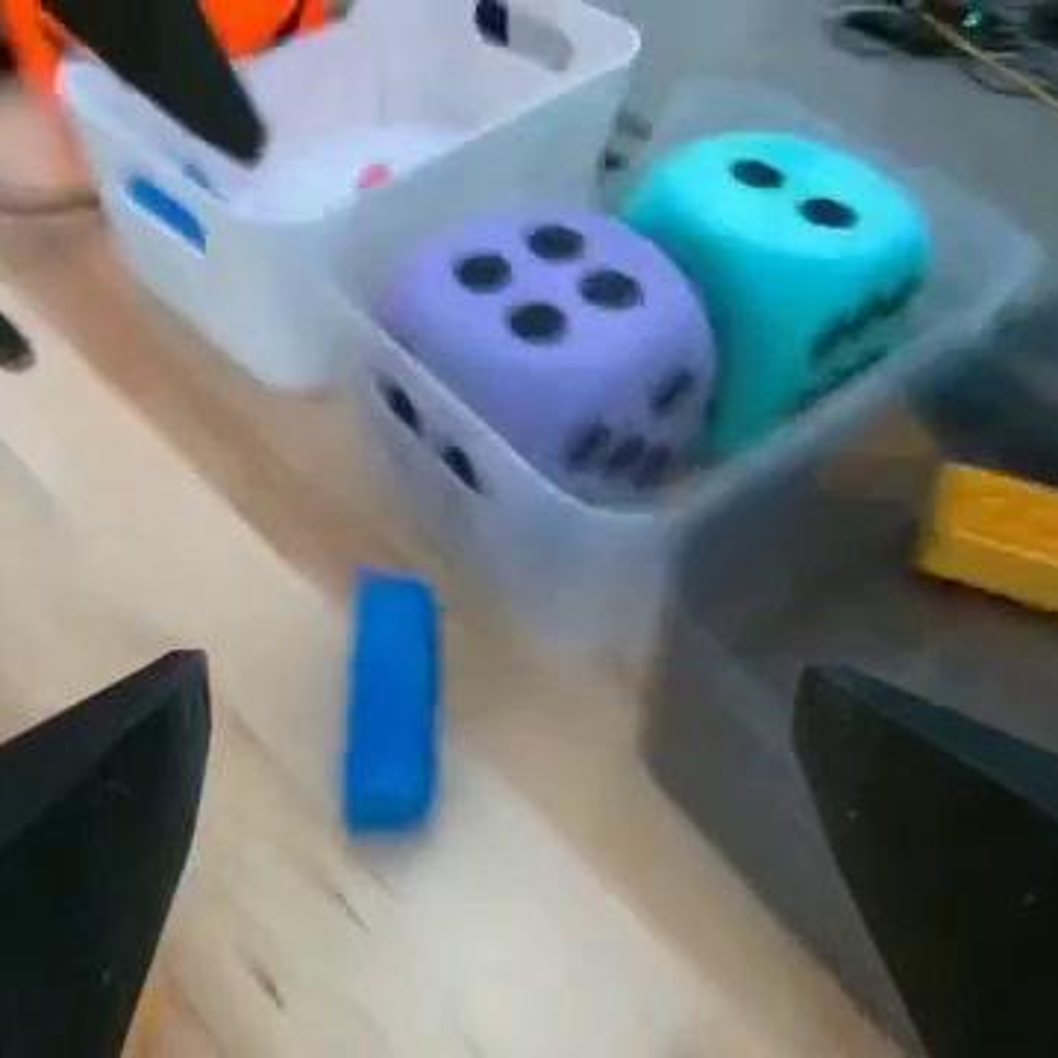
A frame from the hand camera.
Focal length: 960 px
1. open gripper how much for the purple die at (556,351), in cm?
10.4 cm.
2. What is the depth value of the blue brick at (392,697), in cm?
24.8 cm.
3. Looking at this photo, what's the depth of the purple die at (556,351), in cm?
25.2 cm.
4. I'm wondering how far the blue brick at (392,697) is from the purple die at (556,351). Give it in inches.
3.9 in.
